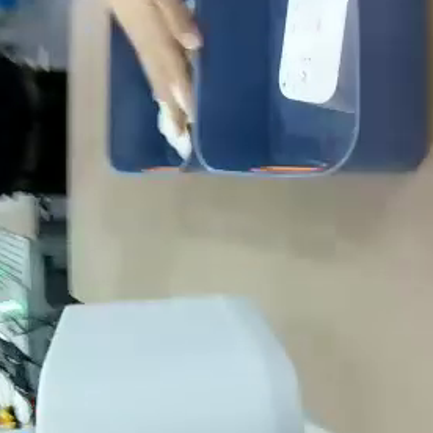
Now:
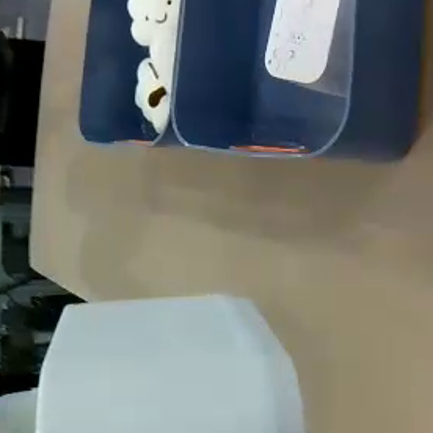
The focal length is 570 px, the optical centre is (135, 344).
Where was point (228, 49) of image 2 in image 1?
[244, 75]
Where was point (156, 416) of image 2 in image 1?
moved
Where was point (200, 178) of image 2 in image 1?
[227, 200]
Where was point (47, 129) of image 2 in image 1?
[79, 161]
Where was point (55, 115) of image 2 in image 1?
[85, 147]
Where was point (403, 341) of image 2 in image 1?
[429, 345]
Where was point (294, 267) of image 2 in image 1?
[321, 281]
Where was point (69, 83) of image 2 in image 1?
[97, 115]
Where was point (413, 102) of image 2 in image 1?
[421, 114]
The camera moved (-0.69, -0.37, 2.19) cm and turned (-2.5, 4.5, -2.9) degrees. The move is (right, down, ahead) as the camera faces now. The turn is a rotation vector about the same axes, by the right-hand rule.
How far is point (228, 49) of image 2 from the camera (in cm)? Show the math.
Match in image 1: (244, 75)
Lens distortion: too large to triangulate
Estimated depth ≈ 47.8 cm
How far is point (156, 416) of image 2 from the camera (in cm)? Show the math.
Match in image 1: it moved, so can't triangulate
Estimated depth ≈ 8.6 cm
